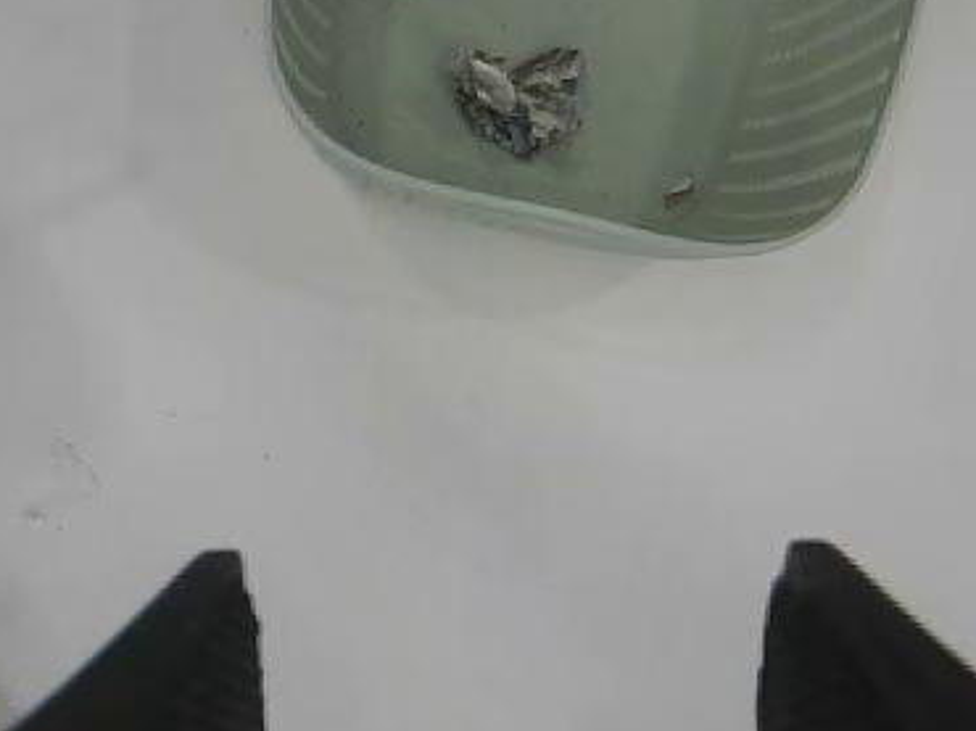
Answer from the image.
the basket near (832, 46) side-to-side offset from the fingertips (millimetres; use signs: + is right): 93
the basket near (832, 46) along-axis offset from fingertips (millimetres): 249
